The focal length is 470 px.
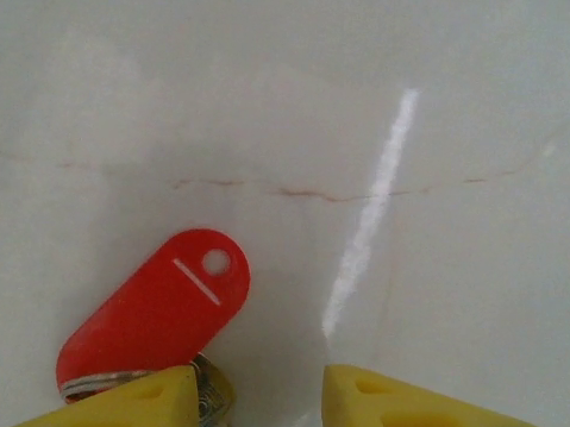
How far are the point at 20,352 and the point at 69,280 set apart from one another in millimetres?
19

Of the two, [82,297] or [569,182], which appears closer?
[82,297]

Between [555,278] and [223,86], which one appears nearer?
[223,86]

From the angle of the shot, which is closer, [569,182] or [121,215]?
[121,215]

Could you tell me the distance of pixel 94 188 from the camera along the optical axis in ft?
0.323

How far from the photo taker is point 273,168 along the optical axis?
10.8 cm

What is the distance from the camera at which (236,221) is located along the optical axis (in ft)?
0.349

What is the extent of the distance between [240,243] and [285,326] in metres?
0.023

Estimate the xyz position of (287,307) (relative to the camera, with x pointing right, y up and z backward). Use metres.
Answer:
(0.000, -0.022, -0.110)

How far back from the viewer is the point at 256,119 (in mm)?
106

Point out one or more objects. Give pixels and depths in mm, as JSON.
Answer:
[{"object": "key", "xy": [157, 312], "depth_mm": 98}]

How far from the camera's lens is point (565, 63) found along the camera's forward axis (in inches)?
4.91

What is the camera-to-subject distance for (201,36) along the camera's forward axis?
0.102 meters

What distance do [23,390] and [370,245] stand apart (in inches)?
3.34

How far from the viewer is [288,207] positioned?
0.109 m

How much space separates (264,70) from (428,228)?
2.18 inches

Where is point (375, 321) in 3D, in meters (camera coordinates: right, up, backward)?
(0.022, -0.026, -0.116)

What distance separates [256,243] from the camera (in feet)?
0.353
